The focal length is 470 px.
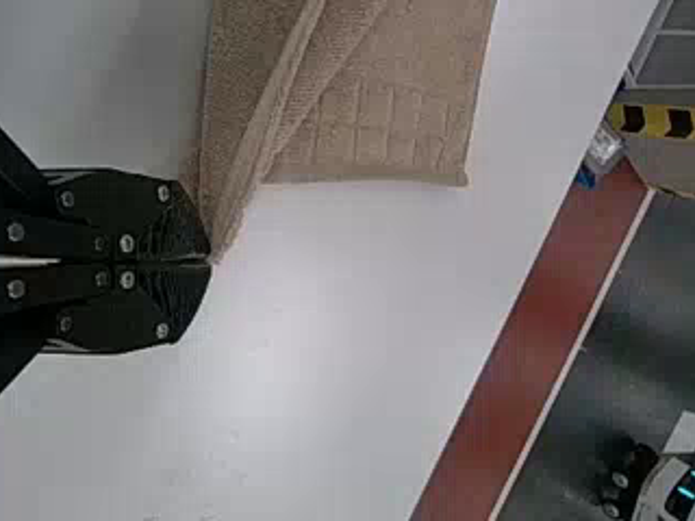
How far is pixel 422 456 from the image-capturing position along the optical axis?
505mm

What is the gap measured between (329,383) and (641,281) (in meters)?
3.31

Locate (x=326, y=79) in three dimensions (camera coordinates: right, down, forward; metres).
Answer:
(-0.012, -0.108, 0.280)

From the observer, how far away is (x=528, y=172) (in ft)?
1.50

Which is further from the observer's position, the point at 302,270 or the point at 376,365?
the point at 376,365

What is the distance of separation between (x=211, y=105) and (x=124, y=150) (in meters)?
0.05

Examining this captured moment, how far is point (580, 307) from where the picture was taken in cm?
257.1

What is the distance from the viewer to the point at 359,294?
37.5 cm

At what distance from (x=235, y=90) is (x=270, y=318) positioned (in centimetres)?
15.4

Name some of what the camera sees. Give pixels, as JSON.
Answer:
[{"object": "towel", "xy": [259, 120]}]

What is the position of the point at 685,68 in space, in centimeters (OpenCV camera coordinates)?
(139.6, -79.5, 186.8)

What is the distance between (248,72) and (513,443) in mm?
2784

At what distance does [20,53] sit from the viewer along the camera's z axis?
0.687ft

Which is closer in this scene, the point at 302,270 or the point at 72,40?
the point at 72,40

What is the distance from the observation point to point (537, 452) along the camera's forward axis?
9.360 feet

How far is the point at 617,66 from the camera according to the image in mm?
491

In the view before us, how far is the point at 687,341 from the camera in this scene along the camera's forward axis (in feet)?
14.04
